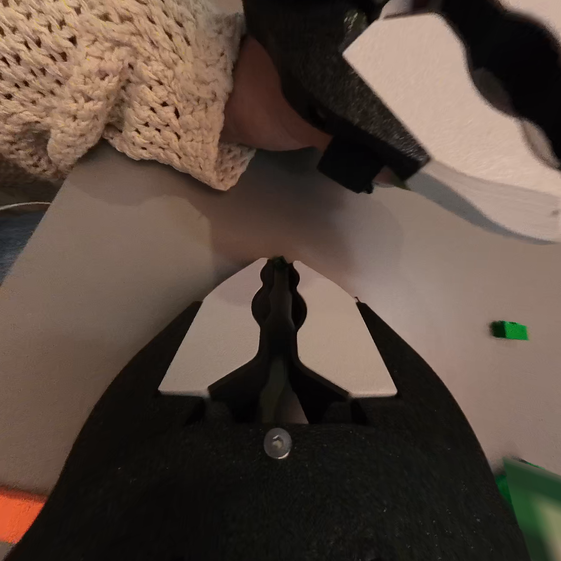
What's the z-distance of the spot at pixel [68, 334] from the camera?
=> 125 mm
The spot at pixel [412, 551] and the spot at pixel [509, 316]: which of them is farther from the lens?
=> The spot at pixel [509, 316]
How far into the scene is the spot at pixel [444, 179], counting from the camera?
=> 71 mm
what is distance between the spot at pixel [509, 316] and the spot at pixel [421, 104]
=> 173 mm
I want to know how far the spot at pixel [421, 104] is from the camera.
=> 67 mm
